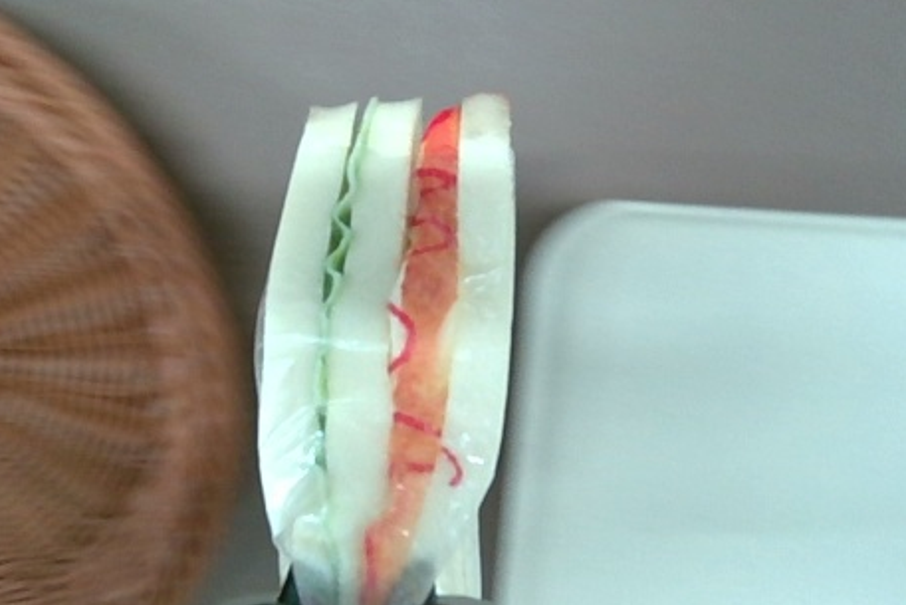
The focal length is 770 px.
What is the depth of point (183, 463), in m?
0.284
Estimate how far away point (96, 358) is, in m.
0.298
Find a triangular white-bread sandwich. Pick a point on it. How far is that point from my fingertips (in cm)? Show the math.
Where the fingertips would meet: at (372, 560), depth: about 16.3 cm
Triangular white-bread sandwich: at (387, 308), depth: about 12.9 cm
Forward = object depth - fingertip depth = 12.9 - 16.3 = -3.4 cm
Right of the fingertips: about 0.5 cm
Down from the fingertips: about -5.3 cm
Straight-line distance = sqrt(forward^2 + right^2 + down^2) = sqrt((-3.4)^2 + 0.5^2 + (-5.3)^2) = 6.3 cm
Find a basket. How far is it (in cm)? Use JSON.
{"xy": [20, 393], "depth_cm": 30.4}
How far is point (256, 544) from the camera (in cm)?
33.4
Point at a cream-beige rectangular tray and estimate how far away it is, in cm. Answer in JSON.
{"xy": [784, 461], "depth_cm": 32.2}
